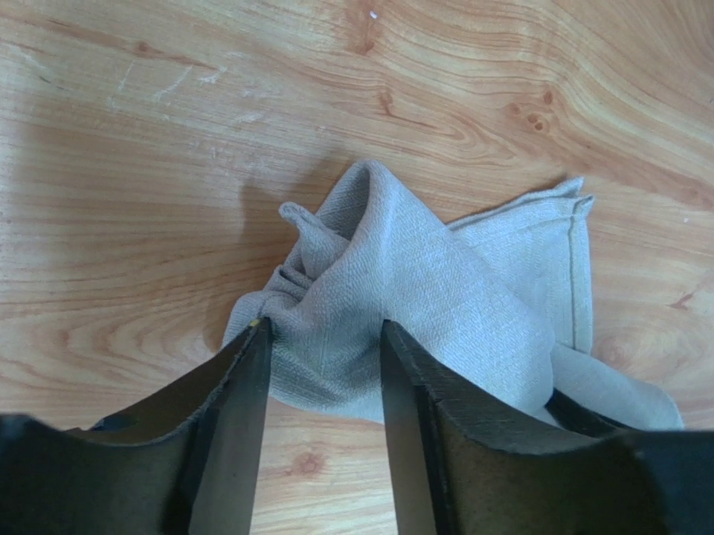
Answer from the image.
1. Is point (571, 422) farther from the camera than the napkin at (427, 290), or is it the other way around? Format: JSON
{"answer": "point (571, 422)"}
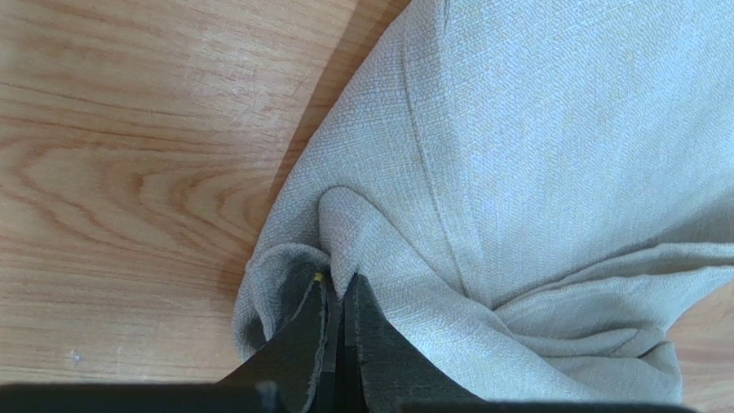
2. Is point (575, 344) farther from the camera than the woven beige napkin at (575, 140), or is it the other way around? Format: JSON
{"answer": "point (575, 344)"}
